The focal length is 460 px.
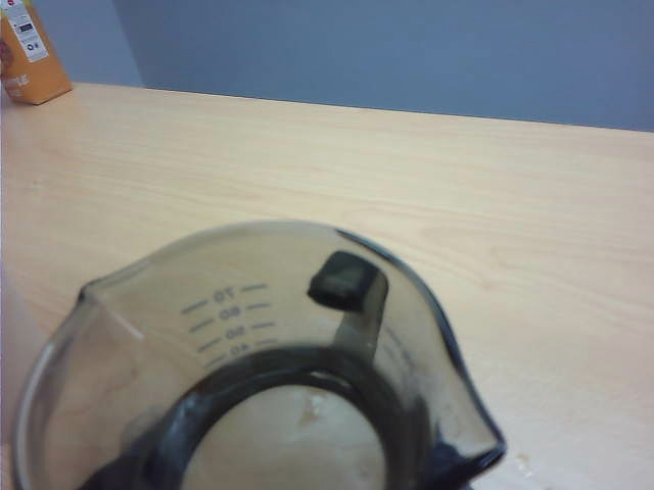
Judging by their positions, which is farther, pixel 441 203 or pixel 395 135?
pixel 395 135

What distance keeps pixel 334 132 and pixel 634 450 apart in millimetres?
375

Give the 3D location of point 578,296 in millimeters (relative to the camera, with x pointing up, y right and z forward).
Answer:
(-32, 148, 281)

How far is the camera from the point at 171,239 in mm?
375

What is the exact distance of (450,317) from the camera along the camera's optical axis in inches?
11.05

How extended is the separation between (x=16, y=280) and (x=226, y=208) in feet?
0.547

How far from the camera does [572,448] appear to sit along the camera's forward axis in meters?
0.214

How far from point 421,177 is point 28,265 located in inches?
12.94

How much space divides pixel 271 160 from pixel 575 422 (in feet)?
1.109

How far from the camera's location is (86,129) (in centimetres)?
57.4

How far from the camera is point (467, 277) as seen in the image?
0.999ft

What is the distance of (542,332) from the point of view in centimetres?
26.5

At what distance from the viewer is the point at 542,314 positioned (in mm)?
274

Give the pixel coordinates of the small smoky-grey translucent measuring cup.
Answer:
[257, 357]

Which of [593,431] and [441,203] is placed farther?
[441,203]

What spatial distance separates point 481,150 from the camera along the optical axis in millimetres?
425

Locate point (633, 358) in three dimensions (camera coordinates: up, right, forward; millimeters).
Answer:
(-61, 158, 245)
